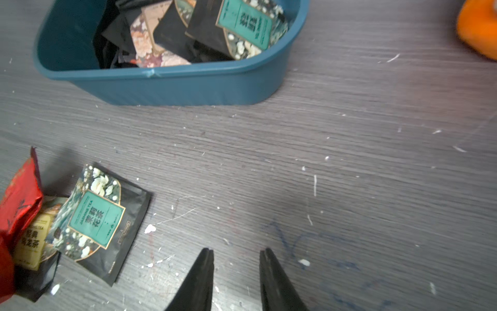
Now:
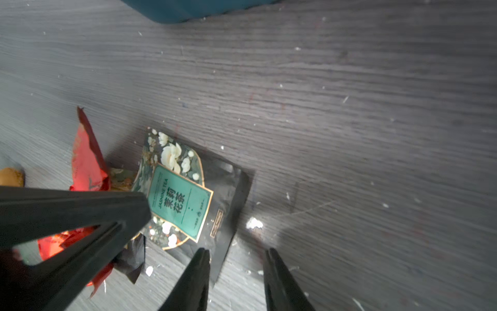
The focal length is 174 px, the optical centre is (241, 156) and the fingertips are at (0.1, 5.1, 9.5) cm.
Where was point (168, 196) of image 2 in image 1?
[90, 214]
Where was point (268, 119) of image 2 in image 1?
[166, 162]
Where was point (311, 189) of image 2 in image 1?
[185, 202]
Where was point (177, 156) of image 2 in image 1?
[104, 184]
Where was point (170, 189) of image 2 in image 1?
[93, 208]
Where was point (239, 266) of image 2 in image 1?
[135, 263]
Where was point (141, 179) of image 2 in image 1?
[70, 203]
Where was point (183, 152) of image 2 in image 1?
[109, 181]
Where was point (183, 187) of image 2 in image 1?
[103, 206]
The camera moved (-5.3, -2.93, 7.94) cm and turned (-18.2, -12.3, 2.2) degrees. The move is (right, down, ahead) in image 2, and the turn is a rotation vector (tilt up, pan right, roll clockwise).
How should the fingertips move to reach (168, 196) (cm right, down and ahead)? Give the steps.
Match in image 1: (90, 214)
Lens distortion: small
Without the rotation = (90, 214) rotated by (18.2, 12.3, -2.2) degrees = (152, 157)
Parallax in y = 157 − 196 = -39 px
Pixels from centre = 157 − 156 = 1 px
Depth = (focal length × move down − pixels from centre × move ahead) ÷ parallax = (174 × (-2.93) − 1 × 7.94) ÷ (-39) = (-509.82 − 7.94) ÷ (-39) = -517.76 ÷ (-39) = 13.3 cm
Right of the camera ≈ -5.5 cm
Down from the camera ≈ 2.9 cm
From the fingertips = (right, down, depth) − fingertips = (-5.5, 2.9, 13.3) − (0.1, 5.1, 9.5) = (-5.6, -2.2, 3.8) cm
If I closed now, would that point be between the fingertips? no
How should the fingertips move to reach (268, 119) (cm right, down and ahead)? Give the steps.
Match in image 1: (166, 162)
Lens distortion: small
Without the rotation = (166, 162) rotated by (18.2, 12.3, -2.2) degrees = (205, 109)
Parallax in x = 205 − 268 = -63 px
Pixels from centre = 205 − 241 = -36 px
Depth = (focal length × move right − pixels from centre × move ahead) ÷ parallax = (174 × (-5.3) − (-36) × 7.94) ÷ (-63) = (-922.2 − (-285.84)) ÷ (-63) = -636.36 ÷ (-63) = 10.1 cm
Right of the camera ≈ 1.6 cm
Down from the camera ≈ -2.0 cm
From the fingertips = (right, down, depth) − fingertips = (1.6, -2.0, 10.1) − (0.1, 5.1, 9.5) = (1.5, -7.1, 0.6) cm
If I closed now, would that point be between the fingertips? no
